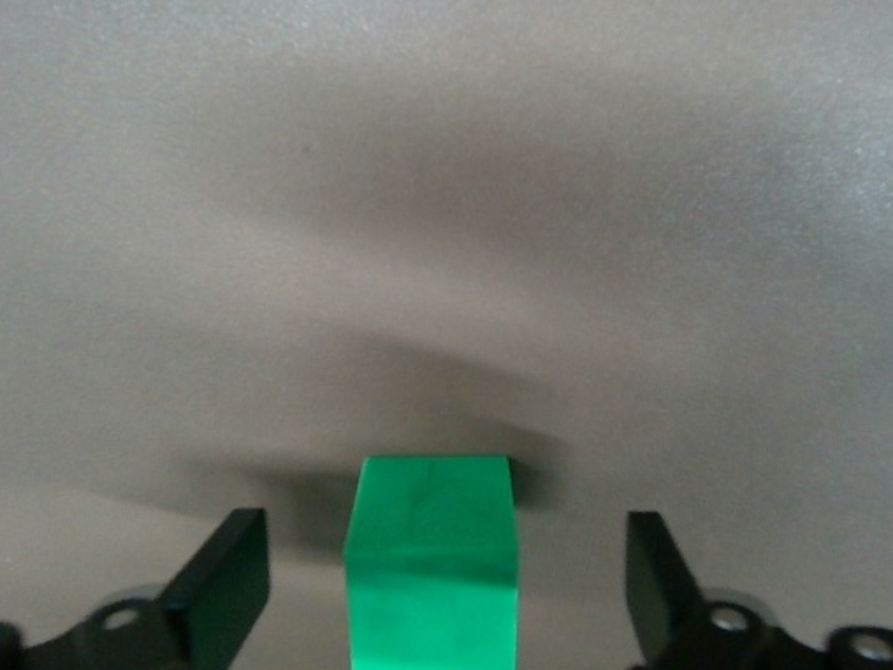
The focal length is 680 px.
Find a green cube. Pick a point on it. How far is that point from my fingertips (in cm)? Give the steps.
Where the fingertips would meet: pixel (447, 560), depth ~ 16.4 cm
Green cube: pixel (433, 558), depth ~ 13.2 cm
Ahead = object depth - fingertip depth = 13.2 - 16.4 = -3.2 cm
Right of the fingertips ~ -0.1 cm
Down from the fingertips ~ -1.3 cm
Straight-line distance = sqrt(ahead**2 + right**2 + down**2) = sqrt((-3.2)**2 + (-0.1)**2 + (-1.3)**2) = 3.5 cm
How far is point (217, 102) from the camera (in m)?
0.134
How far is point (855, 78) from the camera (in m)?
0.136
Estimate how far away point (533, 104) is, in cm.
13.6
